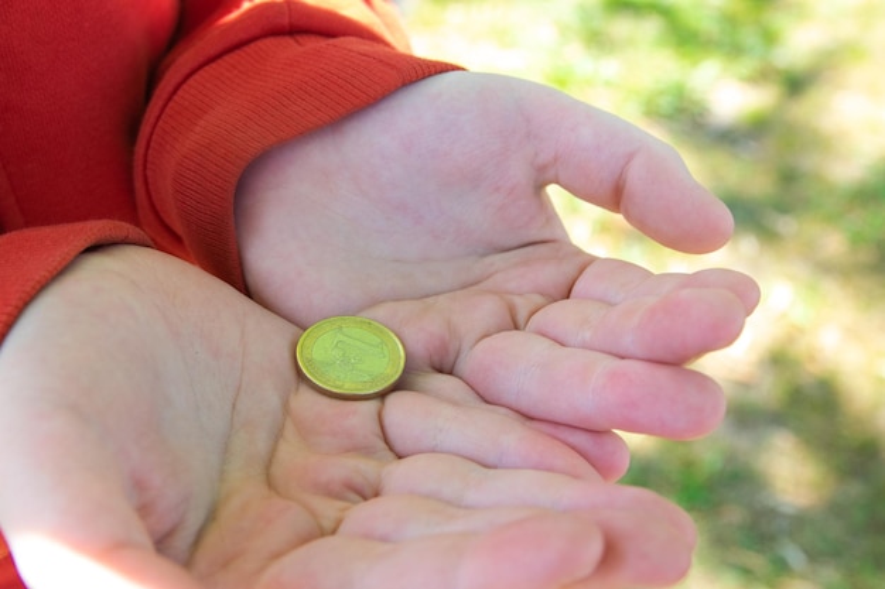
What's the 3D distance the spot at x=604, y=434 to the gold coin at x=351, y=358, in m? Format: JSON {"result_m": 0.055}
Which is nearer to the camera, would you say: the gold coin at x=351, y=358 or the spot at x=151, y=391? Format: JSON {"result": "spot at x=151, y=391"}
what is distance between the spot at x=61, y=451 and the spot at x=151, y=391
(in m) Format: JSON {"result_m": 0.029}
What's the z-distance of the spot at x=604, y=434 from the camera, in m? Format: JSON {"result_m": 0.304}
